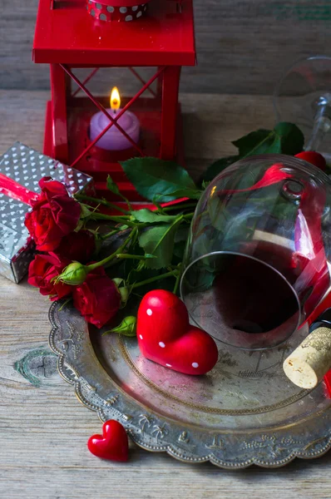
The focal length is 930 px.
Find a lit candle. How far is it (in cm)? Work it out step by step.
Position in the image: (114, 132)
Endpoints: (114, 150), (116, 87)
Apparent span = √((116 − 114)² + (150 − 87)²) = 63 px
Real span ≈ 4.9 cm
Depth = focal length × real span ÷ apparent span = 930 × 4.9 ÷ 63 = 72.3 cm
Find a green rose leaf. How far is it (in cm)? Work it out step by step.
Position in the image: (158, 178)
Endpoints: (122, 167), (195, 189)
Apparent span = √((195 − 122)² + (189 − 167)²) = 76 px
Real span ≈ 5.6 cm
Depth = focal length × real span ÷ apparent span = 930 × 5.6 ÷ 76 = 68.5 cm
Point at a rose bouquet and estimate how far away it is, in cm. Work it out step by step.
Position in the image: (123, 233)
Endpoints: (33, 285), (295, 128)
Apparent span = √((295 − 33)² + (285 − 128)²) = 305 px
Real span ≈ 21.3 cm
Depth = focal length × real span ÷ apparent span = 930 × 21.3 ÷ 305 = 64.9 cm
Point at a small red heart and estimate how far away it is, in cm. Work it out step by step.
Position in the image: (173, 335)
Endpoints: (141, 300), (206, 372)
Apparent span = √((206 − 141)² + (372 − 300)²) = 97 px
Real span ≈ 6.3 cm
Depth = focal length × real span ÷ apparent span = 930 × 6.3 ÷ 97 = 60.4 cm
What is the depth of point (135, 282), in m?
0.653
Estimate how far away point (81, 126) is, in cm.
73.9
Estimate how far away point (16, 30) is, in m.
0.796
